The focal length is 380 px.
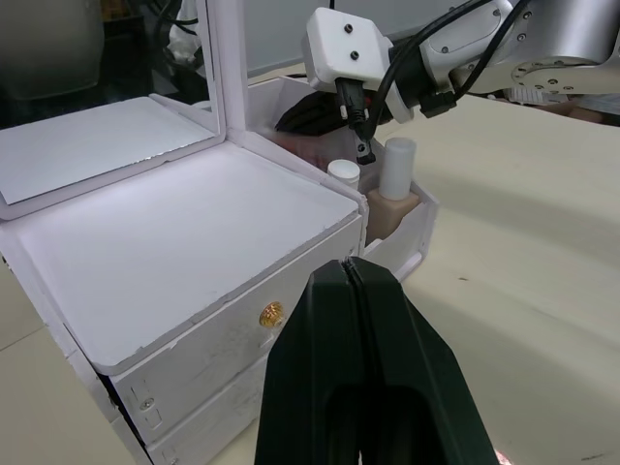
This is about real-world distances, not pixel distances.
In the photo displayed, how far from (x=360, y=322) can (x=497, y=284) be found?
0.990 ft

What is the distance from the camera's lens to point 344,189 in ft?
0.73

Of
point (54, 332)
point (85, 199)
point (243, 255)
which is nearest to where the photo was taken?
point (54, 332)

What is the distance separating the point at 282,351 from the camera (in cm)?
6.9

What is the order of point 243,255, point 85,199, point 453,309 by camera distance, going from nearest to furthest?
1. point 243,255
2. point 85,199
3. point 453,309

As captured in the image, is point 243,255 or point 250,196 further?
point 250,196

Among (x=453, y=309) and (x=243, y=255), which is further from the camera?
(x=453, y=309)

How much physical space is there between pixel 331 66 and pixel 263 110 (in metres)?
0.13

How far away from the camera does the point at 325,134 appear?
0.34 metres

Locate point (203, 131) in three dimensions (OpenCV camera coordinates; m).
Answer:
(-0.074, -0.070, 0.271)

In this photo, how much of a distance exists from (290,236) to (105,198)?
113 millimetres

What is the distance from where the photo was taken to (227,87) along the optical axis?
25.2 cm

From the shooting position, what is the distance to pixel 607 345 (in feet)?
0.90

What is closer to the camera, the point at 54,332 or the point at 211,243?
the point at 54,332

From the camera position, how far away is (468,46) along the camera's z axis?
244 mm

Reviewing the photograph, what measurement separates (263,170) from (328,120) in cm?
10.8

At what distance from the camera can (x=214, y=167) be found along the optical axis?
248mm

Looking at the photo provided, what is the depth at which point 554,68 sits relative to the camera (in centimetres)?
22.9

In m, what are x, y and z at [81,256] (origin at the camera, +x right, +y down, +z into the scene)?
(-0.106, 0.012, 0.178)

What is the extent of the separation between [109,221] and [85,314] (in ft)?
0.22

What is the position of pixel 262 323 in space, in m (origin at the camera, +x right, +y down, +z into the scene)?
(-0.022, 0.044, 0.182)

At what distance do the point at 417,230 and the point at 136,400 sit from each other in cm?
24.3

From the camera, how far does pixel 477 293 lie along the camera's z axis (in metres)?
0.32
